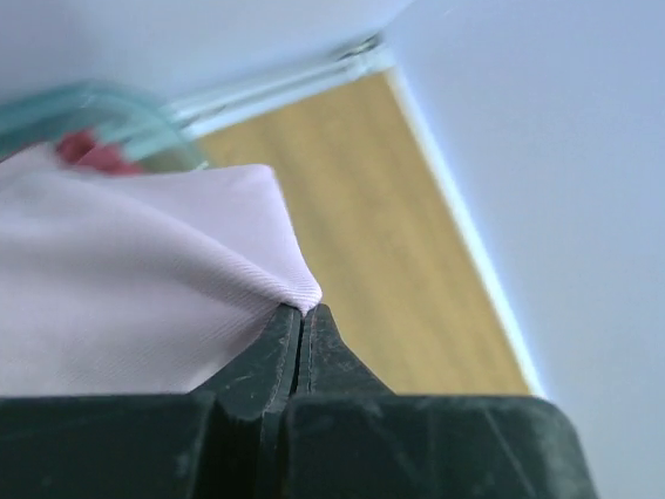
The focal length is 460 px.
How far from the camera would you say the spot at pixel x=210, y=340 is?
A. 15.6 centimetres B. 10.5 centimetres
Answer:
A
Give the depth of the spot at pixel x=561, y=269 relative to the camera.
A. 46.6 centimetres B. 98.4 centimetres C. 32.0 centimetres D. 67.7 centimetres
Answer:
D
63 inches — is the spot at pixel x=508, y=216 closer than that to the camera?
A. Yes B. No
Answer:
A
